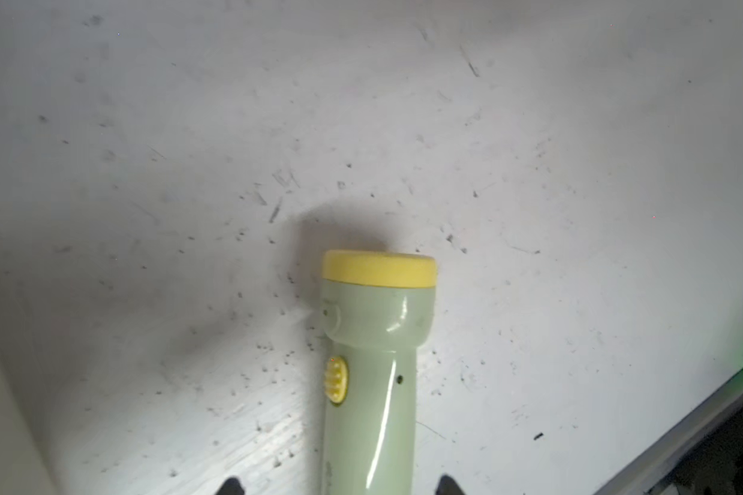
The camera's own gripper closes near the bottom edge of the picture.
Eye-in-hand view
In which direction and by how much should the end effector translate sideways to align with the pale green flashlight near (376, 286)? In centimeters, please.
From here, 1.4 cm right.
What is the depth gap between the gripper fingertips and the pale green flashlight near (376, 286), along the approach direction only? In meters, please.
Something like 0.061 m.
